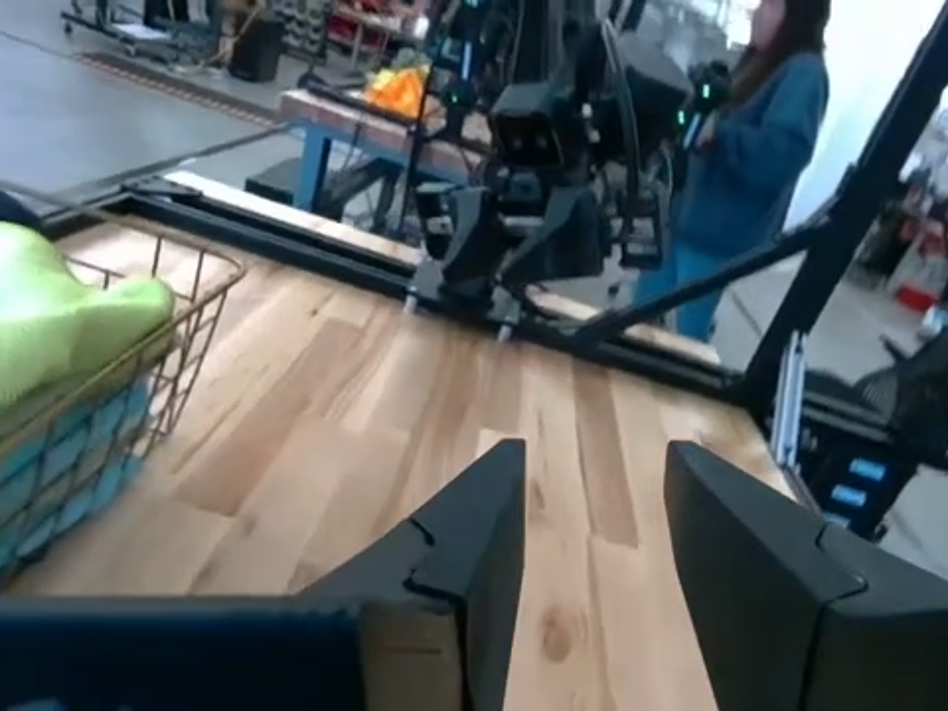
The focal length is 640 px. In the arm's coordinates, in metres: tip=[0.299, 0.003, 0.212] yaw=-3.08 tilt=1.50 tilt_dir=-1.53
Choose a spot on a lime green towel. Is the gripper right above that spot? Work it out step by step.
Lime green towel: pixel (18, 328)
Spot straight below the gripper: below the image
Gap right in the image ≈ -0.178 m
Gap up in the image ≈ 0.112 m
Image right, in the arm's axes = (cos(yaw), sin(yaw)) = (cos(-3.08), sin(-3.08)) = (-0.998, -0.062)
Image up, in the arm's axes = (-sin(yaw), cos(yaw)) = (0.062, -0.998)
Move = gap right × image right + gap up × image up = -0.178 × (-0.998, -0.062) + 0.112 × (0.062, -0.998) = (0.185, -0.101) m
New position = tip + move = (0.299, 0.003) + (0.185, -0.101) = (0.484, -0.098) m
Distance to move = √(0.185² + (-0.101)²) = 0.211 m
Lined up (within 0.02 m)? 0.211 ≥ 0.02, so no
